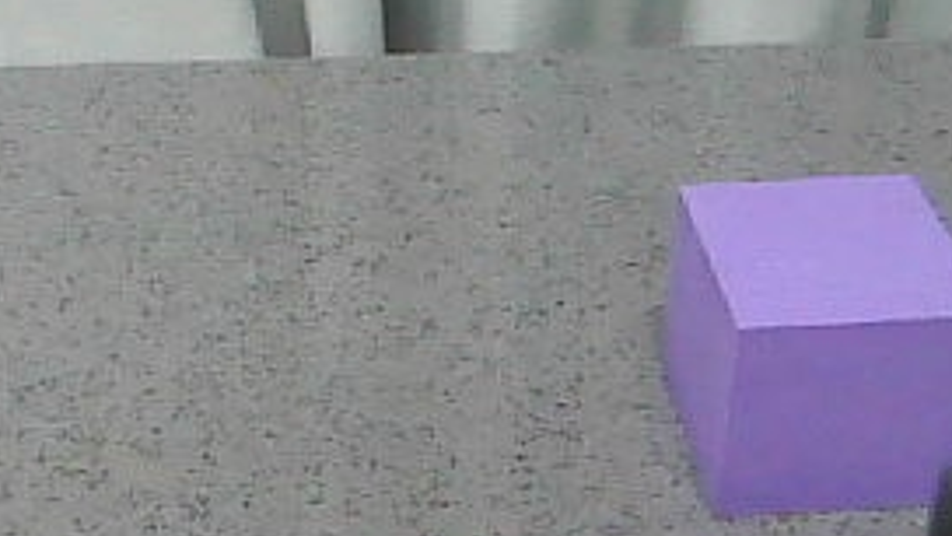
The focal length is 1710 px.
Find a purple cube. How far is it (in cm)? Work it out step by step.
Position in the image: (831, 320)
Endpoints: (823, 181), (839, 506)
Apparent span = sqrt((839 - 823)**2 + (506 - 181)**2) = 325 px
Physical span ~ 8.1 cm
Distance = focal length * physical span / apparent span = 1710 * 8.1 / 325 = 42.6 cm
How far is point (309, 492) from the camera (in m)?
0.436
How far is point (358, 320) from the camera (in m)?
0.494
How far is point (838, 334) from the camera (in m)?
0.392
